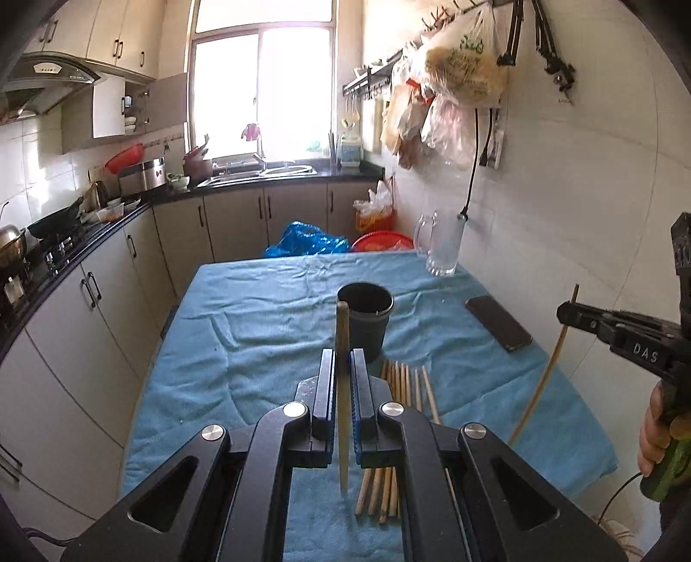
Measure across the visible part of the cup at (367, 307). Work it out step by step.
Actual size ~ 11.4 cm
Edge pixels: (361, 282), (380, 353)
Apparent size = sqrt((380 - 361)**2 + (353 - 282)**2) = 73 px
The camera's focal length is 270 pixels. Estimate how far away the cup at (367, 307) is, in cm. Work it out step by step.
Depth = focal length * actual size / apparent size = 270 * 11.4 / 73 = 42.2 cm
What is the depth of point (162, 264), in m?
1.43
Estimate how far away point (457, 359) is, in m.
0.41
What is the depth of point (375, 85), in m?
1.24
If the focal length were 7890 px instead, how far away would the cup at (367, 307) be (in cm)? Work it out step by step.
Depth = focal length * actual size / apparent size = 7890 * 11.4 / 73 = 1232.1 cm
